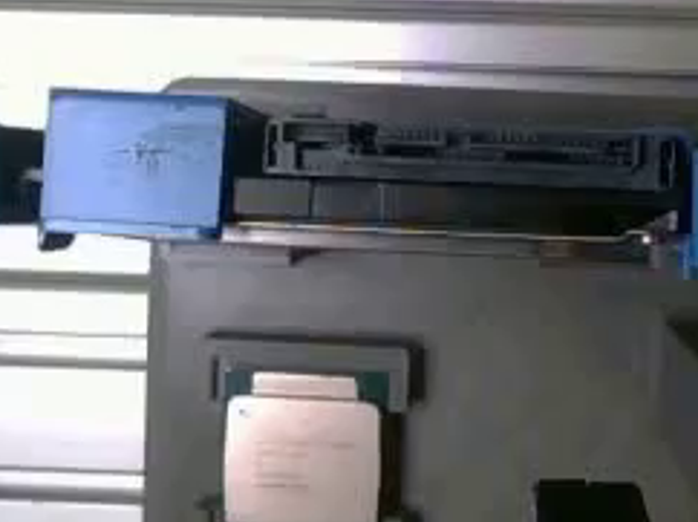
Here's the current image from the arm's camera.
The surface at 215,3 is 0.0 cm above the table.
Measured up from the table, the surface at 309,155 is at 15.4 cm.
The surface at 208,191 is 16.1 cm above the table.
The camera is 32.2 cm above the table.
